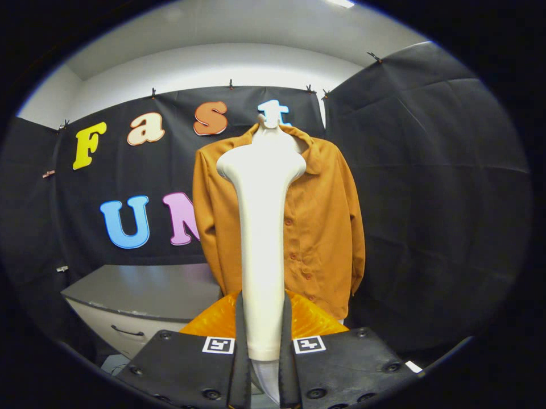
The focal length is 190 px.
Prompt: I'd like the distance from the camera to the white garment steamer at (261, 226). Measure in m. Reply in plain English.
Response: The range from the camera to the white garment steamer at (261, 226) is 0.128 metres.

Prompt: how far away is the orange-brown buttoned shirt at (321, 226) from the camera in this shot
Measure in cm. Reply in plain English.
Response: Relative to the camera, the orange-brown buttoned shirt at (321, 226) sits at a depth of 47.3 centimetres.

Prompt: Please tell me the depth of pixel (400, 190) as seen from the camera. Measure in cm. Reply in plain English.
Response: In this image, the depth of pixel (400, 190) is roughly 66.4 centimetres.

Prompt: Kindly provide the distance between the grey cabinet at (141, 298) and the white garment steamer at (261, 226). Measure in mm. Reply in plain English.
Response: Going straight from the grey cabinet at (141, 298) to the white garment steamer at (261, 226) covers 435 millimetres.

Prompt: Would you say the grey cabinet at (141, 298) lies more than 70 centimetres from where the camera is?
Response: no

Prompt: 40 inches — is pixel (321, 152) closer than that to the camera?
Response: yes

